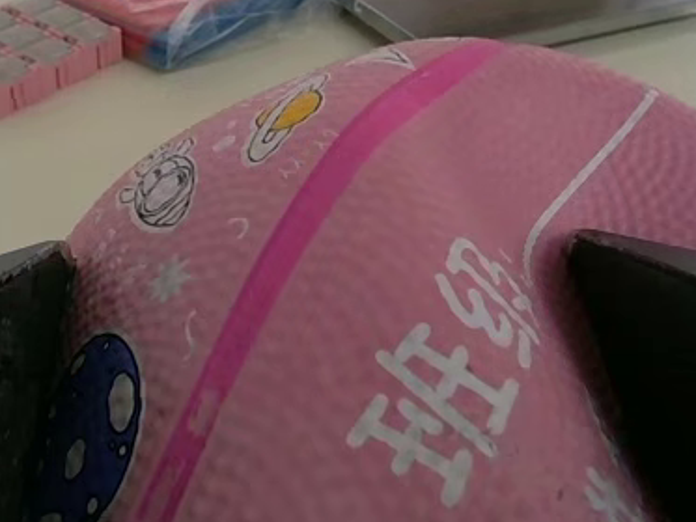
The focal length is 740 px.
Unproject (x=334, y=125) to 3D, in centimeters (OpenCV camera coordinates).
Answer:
(-0.2, -1.8, 9.6)

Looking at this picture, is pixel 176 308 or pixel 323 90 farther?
pixel 323 90

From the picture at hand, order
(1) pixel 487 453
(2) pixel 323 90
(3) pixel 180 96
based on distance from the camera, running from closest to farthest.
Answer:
(1) pixel 487 453, (2) pixel 323 90, (3) pixel 180 96

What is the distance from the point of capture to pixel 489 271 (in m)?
0.088

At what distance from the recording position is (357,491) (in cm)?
6.9

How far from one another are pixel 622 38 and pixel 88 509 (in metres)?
0.550

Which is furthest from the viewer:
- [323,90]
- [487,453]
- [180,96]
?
[180,96]

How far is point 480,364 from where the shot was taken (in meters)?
0.078

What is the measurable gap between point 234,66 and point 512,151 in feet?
1.189

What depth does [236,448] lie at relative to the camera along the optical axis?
0.238ft

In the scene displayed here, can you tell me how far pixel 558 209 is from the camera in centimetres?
10.5

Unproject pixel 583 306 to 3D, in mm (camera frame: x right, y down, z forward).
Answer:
(31, 6, 102)

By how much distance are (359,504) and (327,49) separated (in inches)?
16.92

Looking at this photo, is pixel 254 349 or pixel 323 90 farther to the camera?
pixel 323 90

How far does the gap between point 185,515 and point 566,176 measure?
0.225 feet

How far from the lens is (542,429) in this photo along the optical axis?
0.253 feet

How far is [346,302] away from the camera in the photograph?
0.078 metres

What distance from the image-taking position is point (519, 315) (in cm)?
8.7

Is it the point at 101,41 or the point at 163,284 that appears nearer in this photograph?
the point at 163,284

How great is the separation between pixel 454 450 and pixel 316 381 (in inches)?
0.56

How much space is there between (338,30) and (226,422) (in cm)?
45.2

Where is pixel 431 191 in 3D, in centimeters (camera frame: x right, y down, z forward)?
(1.0, -0.9, 9.1)

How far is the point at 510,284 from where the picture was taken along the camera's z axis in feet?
0.299
